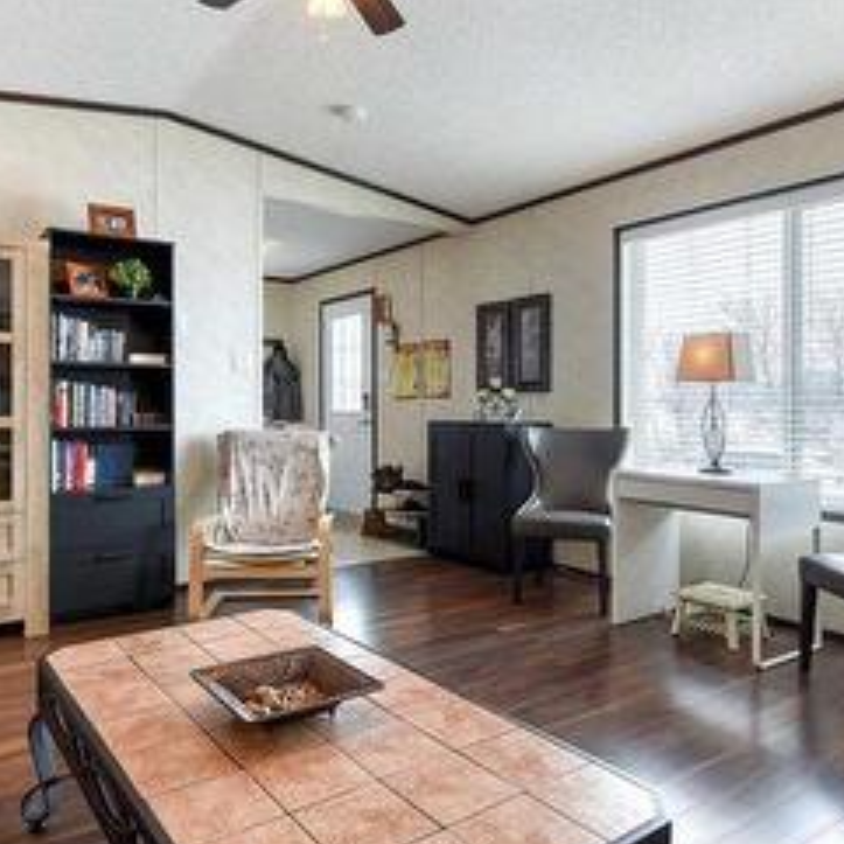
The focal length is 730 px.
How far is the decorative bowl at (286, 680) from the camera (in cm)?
149.9
